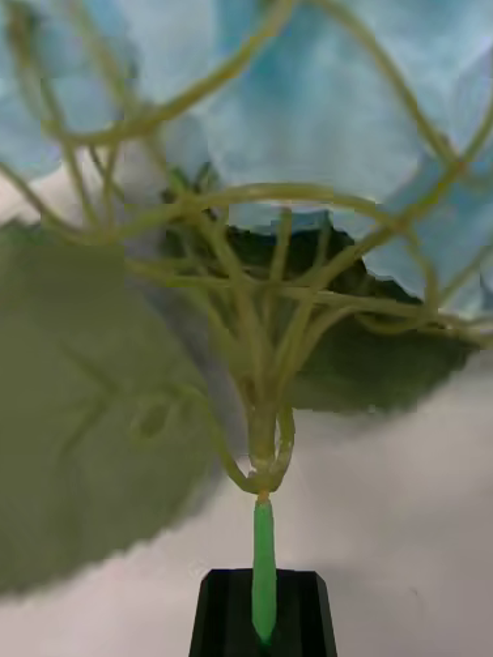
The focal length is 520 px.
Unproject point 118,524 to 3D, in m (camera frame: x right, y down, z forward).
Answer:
(-0.034, 0.053, 0.138)

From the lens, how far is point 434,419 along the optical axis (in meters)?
0.13

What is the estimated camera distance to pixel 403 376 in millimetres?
135

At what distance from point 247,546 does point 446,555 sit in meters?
0.05

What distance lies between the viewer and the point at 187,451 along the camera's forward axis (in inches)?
5.48

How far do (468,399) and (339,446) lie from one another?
3.6 cm

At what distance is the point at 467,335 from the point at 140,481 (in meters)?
0.10

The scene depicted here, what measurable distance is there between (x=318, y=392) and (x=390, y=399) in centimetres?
1.9

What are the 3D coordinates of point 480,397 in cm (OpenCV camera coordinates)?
(6.2, 1.8, 13.2)

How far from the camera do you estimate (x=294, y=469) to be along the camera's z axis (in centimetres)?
13.5

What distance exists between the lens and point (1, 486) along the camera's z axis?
0.14m

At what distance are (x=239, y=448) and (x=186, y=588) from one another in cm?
3.8

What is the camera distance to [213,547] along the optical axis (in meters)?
0.13

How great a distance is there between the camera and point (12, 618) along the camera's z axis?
137 mm

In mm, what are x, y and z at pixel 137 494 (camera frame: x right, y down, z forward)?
(-29, 45, 139)

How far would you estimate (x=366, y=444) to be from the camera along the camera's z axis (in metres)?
0.13

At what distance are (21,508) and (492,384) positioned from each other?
0.430ft

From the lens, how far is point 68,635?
13.6 cm
